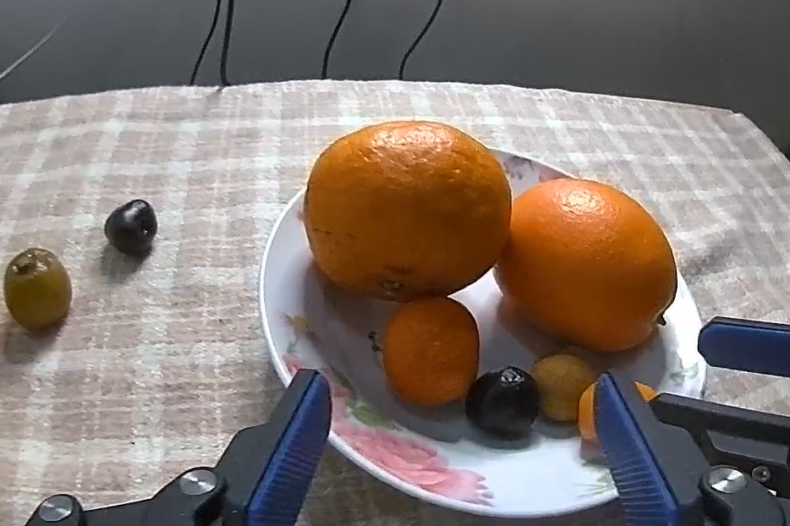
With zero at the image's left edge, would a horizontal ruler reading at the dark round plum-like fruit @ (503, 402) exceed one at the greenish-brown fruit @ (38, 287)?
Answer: yes
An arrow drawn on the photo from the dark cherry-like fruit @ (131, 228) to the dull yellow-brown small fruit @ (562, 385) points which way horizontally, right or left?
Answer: right
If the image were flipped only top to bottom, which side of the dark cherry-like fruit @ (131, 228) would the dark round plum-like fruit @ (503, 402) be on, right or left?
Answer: right
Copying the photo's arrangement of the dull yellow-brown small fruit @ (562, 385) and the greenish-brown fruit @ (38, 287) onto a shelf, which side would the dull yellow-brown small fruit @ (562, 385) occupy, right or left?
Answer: right
